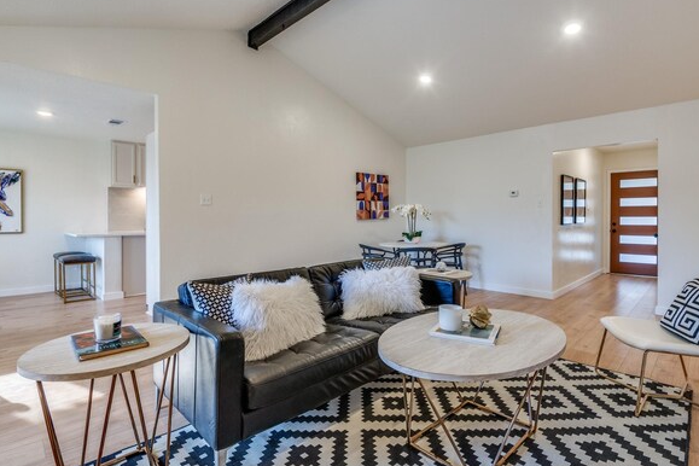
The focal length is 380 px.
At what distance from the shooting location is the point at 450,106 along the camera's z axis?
16.1 feet

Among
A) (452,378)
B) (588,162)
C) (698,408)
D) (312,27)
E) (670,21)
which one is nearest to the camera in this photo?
(452,378)

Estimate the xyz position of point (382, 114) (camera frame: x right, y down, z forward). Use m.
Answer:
(0.47, -1.71, 5.42)

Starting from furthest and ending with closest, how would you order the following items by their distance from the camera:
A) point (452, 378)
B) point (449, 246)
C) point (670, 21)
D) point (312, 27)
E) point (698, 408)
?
1. point (449, 246)
2. point (312, 27)
3. point (670, 21)
4. point (698, 408)
5. point (452, 378)

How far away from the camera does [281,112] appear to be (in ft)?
14.6

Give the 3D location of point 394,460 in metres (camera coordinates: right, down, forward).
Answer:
(0.21, 1.07, 1.79)

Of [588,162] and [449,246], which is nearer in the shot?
[449,246]

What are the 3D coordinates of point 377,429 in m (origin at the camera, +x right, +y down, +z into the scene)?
(0.15, 1.06, 2.05)

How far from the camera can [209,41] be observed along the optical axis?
3.82 metres

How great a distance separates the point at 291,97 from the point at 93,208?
12.6ft

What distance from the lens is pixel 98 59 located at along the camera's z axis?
10.5 ft

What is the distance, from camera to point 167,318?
214 cm

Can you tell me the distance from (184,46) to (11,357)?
3.06m

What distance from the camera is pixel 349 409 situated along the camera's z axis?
2.27m

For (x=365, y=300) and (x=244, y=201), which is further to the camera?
(x=244, y=201)

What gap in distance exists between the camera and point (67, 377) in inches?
51.5

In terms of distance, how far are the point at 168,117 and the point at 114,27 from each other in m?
0.79

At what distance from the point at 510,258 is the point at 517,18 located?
3.14 m

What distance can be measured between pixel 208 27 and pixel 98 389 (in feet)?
10.7

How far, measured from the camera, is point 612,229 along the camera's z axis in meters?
7.06

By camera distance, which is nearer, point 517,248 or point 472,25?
point 472,25

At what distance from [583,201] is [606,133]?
1.88m

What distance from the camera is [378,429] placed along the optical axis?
6.74 feet
